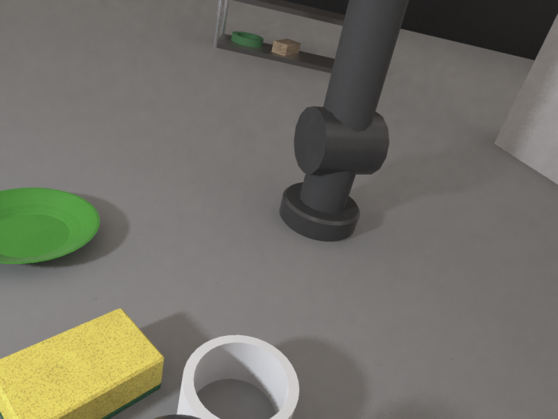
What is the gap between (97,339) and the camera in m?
0.371

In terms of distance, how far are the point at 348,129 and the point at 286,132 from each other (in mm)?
411

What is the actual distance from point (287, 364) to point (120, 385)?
0.437 feet

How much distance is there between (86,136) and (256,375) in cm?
54.1

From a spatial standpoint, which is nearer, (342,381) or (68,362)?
(68,362)

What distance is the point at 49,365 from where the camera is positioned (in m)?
0.342

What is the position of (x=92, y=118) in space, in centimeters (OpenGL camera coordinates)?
(-34.2, 16.7, -82.7)

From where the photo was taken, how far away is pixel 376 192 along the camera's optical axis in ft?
2.671

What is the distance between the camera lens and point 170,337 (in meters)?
0.438

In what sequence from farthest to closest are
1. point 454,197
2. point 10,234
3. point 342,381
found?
point 454,197 > point 10,234 > point 342,381

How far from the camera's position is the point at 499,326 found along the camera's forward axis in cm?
56.1

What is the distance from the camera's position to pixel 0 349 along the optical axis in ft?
1.275

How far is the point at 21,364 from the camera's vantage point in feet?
1.109

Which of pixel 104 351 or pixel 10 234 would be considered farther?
pixel 10 234

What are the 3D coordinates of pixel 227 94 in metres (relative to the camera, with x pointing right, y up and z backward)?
(-0.126, 0.282, -1.109)

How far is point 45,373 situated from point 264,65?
4.076 ft

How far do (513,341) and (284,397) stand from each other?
327 millimetres

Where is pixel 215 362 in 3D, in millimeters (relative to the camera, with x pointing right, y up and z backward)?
(-55, -132, -391)

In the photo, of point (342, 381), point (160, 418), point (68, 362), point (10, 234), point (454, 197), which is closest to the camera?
point (160, 418)

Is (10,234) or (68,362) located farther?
(10,234)

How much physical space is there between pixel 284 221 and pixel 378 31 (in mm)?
281

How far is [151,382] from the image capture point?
1.226 ft

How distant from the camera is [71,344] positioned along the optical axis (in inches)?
14.24
